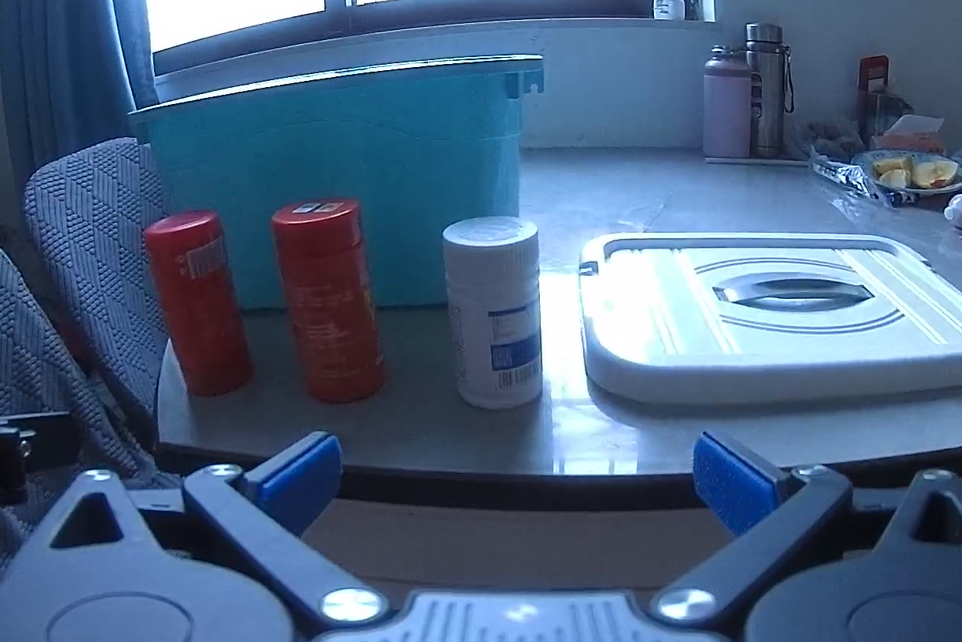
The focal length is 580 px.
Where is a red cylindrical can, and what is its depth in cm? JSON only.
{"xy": [186, 247], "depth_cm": 28.3}
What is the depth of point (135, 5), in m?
0.88
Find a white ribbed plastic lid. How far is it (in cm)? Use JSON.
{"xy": [481, 247], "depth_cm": 26.8}
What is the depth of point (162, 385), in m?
0.33
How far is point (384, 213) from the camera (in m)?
0.38
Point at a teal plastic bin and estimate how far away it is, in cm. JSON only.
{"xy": [417, 139], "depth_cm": 35.4}
